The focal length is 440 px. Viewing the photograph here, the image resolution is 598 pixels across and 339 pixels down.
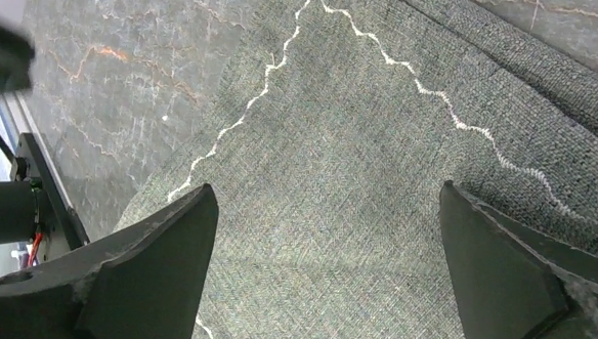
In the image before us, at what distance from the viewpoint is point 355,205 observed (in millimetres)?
198

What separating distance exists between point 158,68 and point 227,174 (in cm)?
12.1

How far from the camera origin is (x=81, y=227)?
42.9cm

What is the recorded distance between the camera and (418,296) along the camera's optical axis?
0.595 ft

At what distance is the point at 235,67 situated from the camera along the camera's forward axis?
256 millimetres

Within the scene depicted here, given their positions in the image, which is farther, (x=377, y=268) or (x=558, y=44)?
(x=377, y=268)

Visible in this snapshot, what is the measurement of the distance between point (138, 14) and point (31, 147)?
0.253 m

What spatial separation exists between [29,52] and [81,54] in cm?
27.5

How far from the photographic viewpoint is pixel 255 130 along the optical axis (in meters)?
0.244

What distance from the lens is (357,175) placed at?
198 millimetres

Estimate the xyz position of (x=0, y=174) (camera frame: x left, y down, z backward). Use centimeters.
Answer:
(38.6, 0.5, -60.2)

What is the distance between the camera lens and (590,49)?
135 mm

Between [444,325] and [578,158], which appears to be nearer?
[578,158]

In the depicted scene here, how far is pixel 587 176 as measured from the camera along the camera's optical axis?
0.429 ft

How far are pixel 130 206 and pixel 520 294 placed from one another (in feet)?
1.027

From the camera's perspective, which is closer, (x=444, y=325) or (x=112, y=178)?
(x=444, y=325)

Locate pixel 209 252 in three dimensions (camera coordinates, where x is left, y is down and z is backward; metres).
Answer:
(0.027, 0.025, -0.141)

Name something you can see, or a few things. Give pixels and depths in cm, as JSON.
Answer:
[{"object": "cloth", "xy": [350, 165], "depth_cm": 20.0}]
